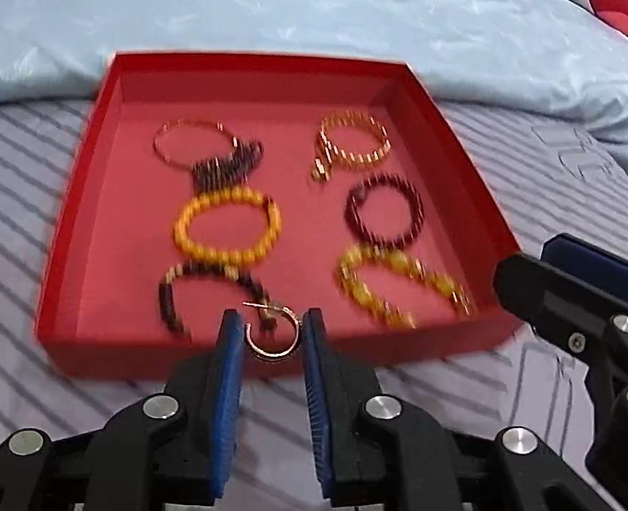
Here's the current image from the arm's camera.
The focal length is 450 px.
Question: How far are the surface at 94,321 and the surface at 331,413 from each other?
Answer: 17.6 centimeters

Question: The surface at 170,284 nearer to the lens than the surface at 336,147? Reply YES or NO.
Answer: YES

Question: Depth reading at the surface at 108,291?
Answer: 22.6 centimeters

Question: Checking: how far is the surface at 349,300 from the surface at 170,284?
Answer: 10.0 centimeters

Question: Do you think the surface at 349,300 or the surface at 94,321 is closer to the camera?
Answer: the surface at 94,321

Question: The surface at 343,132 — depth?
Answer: 34.7 centimeters

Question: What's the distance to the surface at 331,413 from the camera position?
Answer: 8.3 centimeters

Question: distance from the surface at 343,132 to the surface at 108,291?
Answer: 21.7 centimeters

